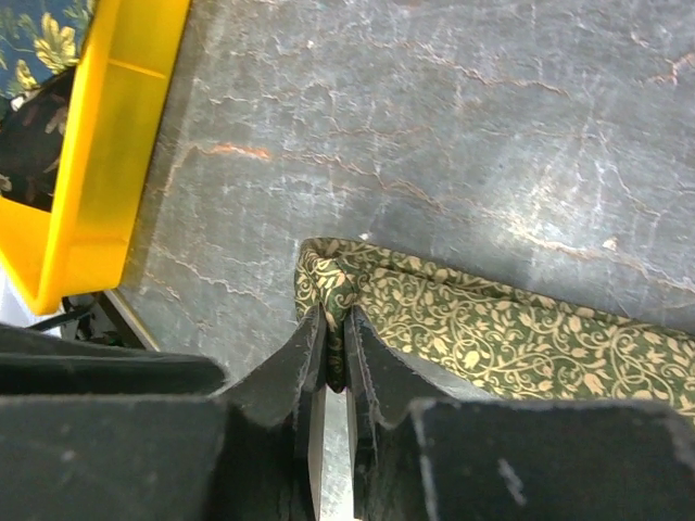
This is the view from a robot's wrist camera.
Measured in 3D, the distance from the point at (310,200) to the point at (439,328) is 9.9 centimeters.
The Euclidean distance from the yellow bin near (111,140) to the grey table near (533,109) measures 25.9 centimeters.
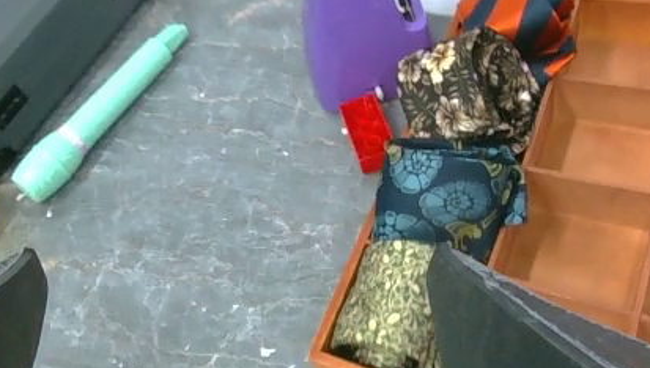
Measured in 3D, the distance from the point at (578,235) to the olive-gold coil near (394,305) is 16.1 centimeters.
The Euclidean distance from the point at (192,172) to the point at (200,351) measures 17.2 centimeters.
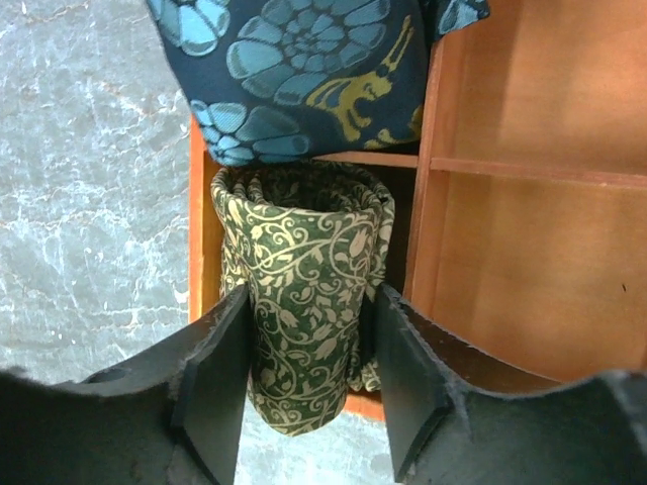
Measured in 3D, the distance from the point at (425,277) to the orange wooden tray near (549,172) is 5.6 centimeters.
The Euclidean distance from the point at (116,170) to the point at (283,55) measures 17.5 centimeters.
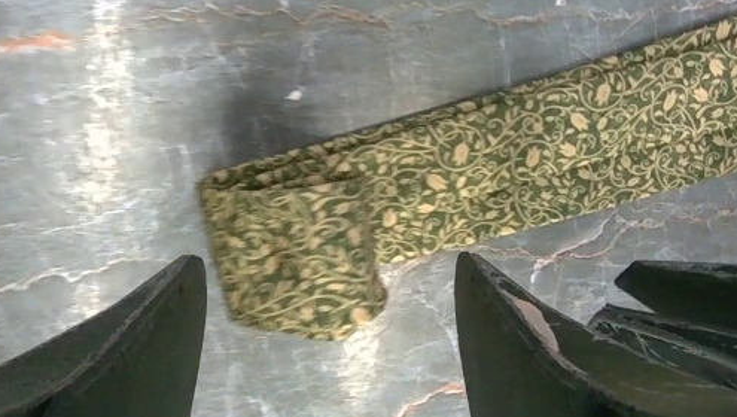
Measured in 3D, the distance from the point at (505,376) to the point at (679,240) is 20.9 centimeters.
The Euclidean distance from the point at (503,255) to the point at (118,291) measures 15.3 centimeters.
